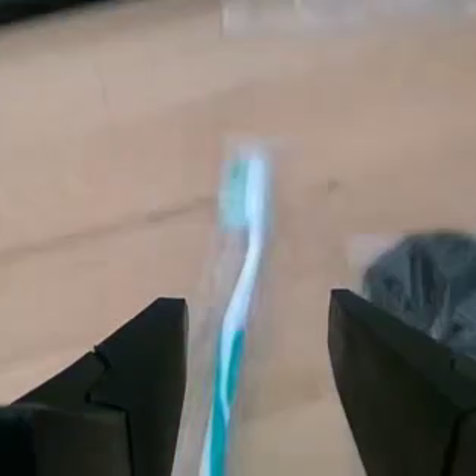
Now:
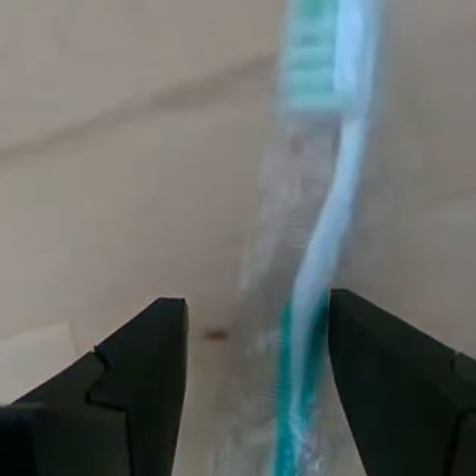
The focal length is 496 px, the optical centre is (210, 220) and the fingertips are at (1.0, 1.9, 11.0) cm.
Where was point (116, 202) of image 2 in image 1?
[109, 277]
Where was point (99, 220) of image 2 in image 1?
[98, 288]
